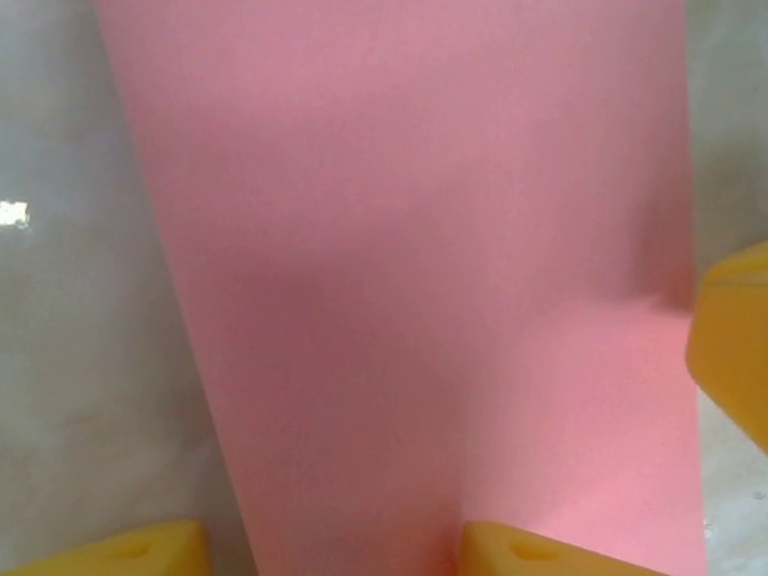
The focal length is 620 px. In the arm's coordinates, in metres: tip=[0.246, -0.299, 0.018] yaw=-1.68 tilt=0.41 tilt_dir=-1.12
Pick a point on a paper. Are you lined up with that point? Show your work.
Paper: pixel (411, 150)
Where the gripper would land: (323, 533)
Error right in the picture ≈ 0.013 m
Error up in the picture ≈ 0.059 m
Picture right, in the arm's axes = (cos(yaw), sin(yaw)) = (cos(-1.68), sin(-1.68)) = (-0.109, -0.994)
Picture up, in the arm's axes = (-sin(yaw), cos(yaw)) = (0.994, -0.109)
Move = error right × picture right + error up × picture up = 0.013 × (-0.109, -0.994) + 0.059 × (0.994, -0.109) = (0.057, -0.019) m
Goal = tip + move = (0.246, -0.299) + (0.057, -0.019) = (0.303, -0.318) m
Length of the move = √(0.057² + (-0.019)²) = 0.060 m
Lined up (within 0.02 m)? 0.060 ≥ 0.02, so no
